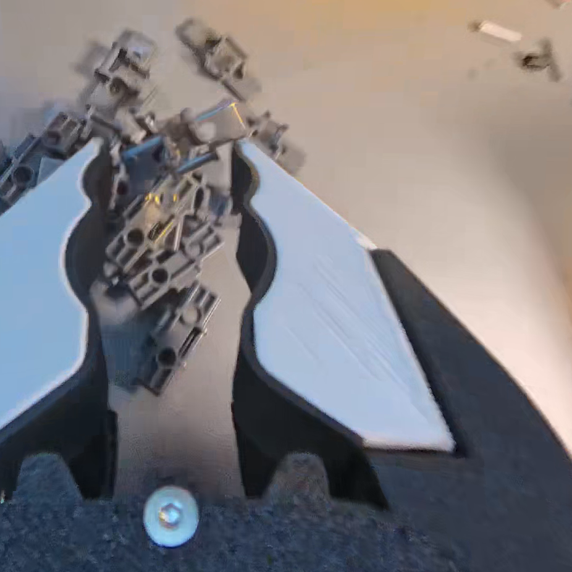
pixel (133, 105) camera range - 0.17 meters.
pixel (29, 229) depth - 0.09 meters.
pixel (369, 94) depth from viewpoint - 0.22 meters.
